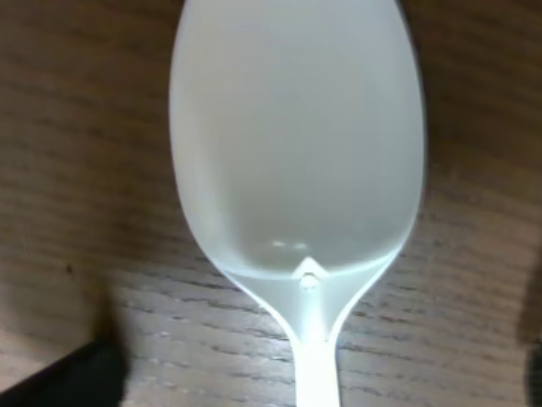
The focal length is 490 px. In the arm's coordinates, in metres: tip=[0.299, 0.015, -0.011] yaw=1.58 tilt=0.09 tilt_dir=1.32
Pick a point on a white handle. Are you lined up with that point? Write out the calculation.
White handle: pixel (317, 372)
Where the gripper would land: (312, 356)
Error right in the image ≈ 0.001 m
Error up in the image ≈ -0.004 m
Image right, in the arm's axes = (cos(yaw), sin(yaw)) = (cos(1.58), sin(1.58)) = (-0.009, 1.000)
Image up, in the arm's axes = (-sin(yaw), cos(yaw)) = (-1.000, -0.009)
Move = error right × image right + error up × image up = 0.001 × (-0.009, 1.000) + (-0.004) × (-1.000, -0.009) = (0.004, 0.001) m
New position = tip + move = (0.299, 0.015) + (0.004, 0.001) = (0.303, 0.016) m
Distance to move = √(0.004² + 0.001²) = 0.004 m
Lined up (within 0.02 m)? 0.004 < 0.02, so yes
